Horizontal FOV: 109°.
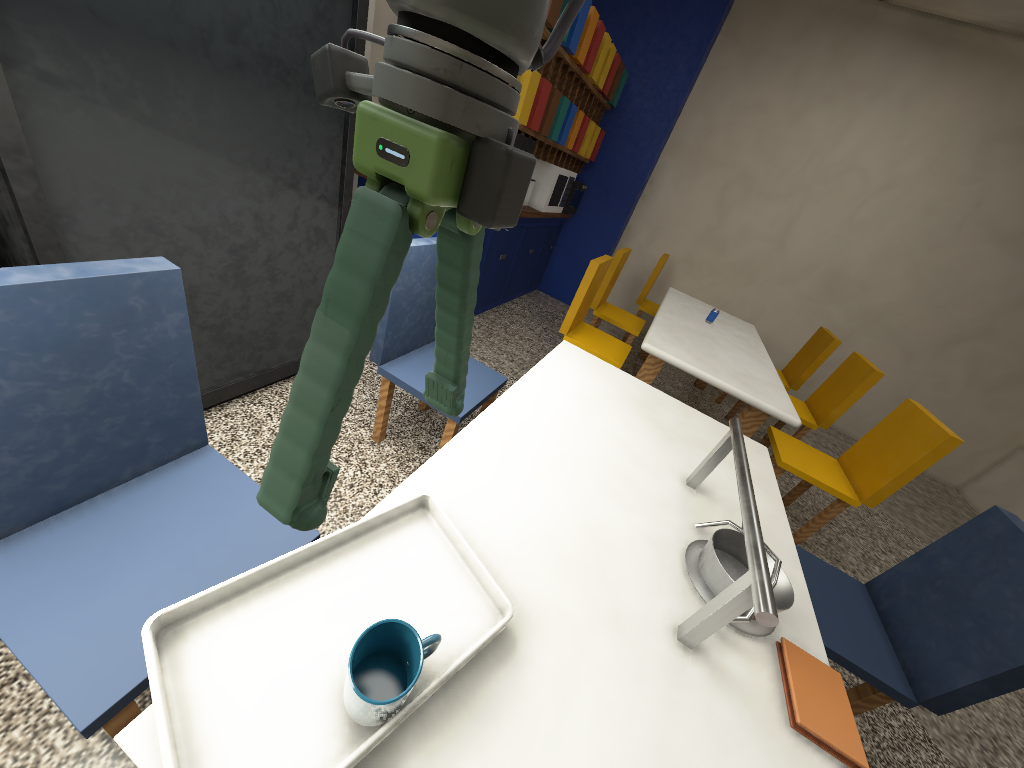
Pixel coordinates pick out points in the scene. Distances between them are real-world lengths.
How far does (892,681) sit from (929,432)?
1.348 metres

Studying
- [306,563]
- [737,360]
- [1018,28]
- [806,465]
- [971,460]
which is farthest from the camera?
[971,460]

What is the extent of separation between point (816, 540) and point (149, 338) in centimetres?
334.5

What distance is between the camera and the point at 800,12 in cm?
310.2

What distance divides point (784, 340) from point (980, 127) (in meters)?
2.061

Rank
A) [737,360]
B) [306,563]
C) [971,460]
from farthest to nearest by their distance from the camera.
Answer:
[971,460]
[737,360]
[306,563]

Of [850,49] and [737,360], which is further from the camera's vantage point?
[850,49]

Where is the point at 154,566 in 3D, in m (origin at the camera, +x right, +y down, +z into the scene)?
(-0.751, 0.383, 0.767)

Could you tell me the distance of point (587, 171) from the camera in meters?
3.940

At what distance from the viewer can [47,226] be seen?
0.951 meters

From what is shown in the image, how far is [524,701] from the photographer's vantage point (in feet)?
1.800

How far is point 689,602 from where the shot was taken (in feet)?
2.572

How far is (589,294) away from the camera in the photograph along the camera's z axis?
8.269 feet

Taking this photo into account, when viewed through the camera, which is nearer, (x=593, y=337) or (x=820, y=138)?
(x=593, y=337)

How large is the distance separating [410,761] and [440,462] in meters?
0.502

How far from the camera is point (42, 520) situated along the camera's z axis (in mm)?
766

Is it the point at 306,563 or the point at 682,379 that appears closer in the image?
the point at 306,563

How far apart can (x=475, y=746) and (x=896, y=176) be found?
4958mm

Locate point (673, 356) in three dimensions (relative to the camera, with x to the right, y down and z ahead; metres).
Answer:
(0.904, -0.154, 2.044)

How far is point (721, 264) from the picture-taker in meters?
4.013

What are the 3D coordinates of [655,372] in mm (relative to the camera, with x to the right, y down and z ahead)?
(892, -71, 2270)

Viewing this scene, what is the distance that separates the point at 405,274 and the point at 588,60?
2.464 m

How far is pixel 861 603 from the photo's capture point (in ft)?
4.513
